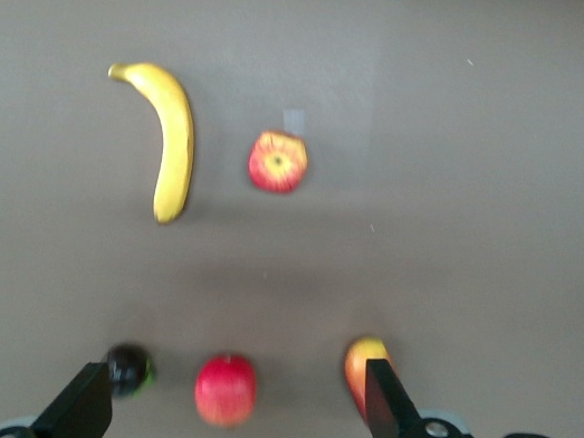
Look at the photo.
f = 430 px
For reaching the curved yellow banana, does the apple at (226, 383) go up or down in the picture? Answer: up
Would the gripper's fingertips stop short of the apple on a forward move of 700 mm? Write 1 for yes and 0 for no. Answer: 0
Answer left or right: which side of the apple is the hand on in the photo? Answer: right
